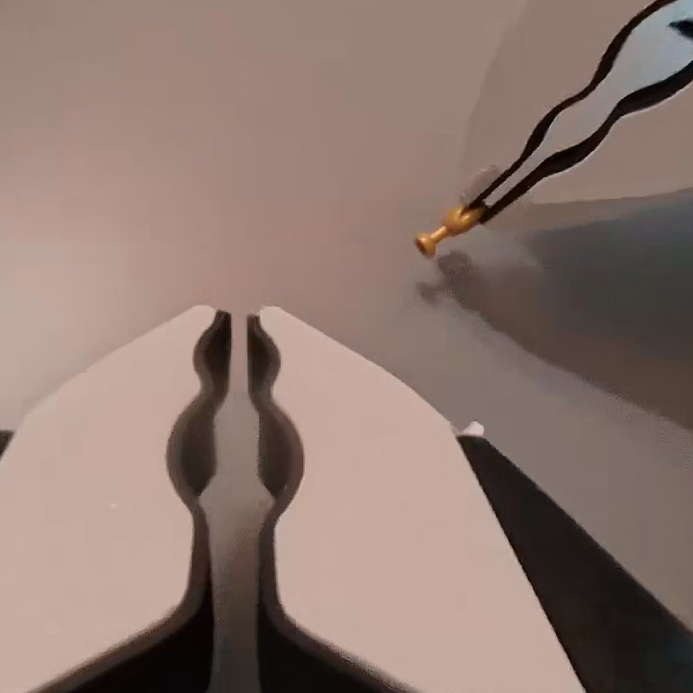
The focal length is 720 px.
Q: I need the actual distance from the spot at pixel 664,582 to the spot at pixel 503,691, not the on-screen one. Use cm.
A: 14.5 centimetres.
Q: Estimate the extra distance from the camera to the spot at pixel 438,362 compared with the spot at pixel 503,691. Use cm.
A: 14.0 centimetres.
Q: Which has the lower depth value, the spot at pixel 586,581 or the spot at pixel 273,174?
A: The spot at pixel 586,581.
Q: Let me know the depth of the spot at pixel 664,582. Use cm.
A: 19.4 centimetres.
